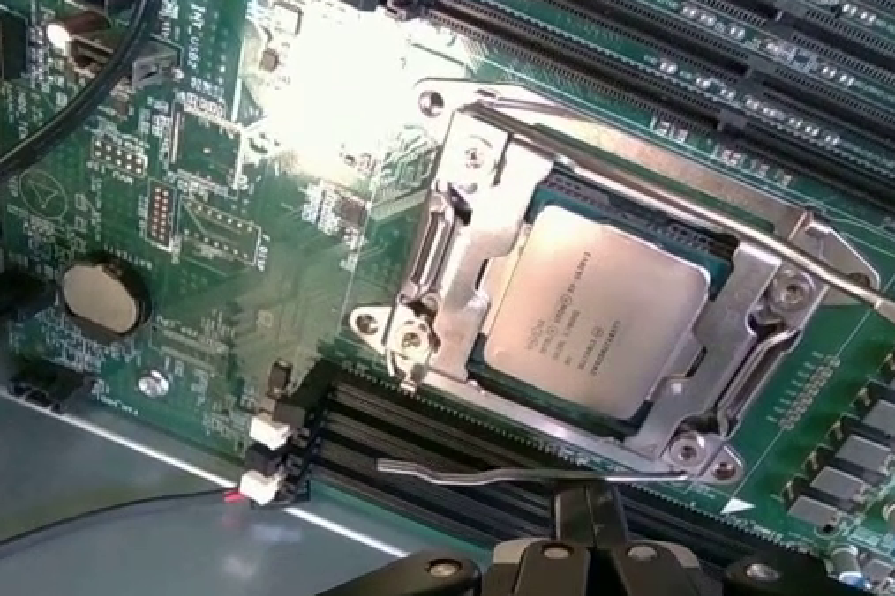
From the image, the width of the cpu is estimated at 0.037 metres.
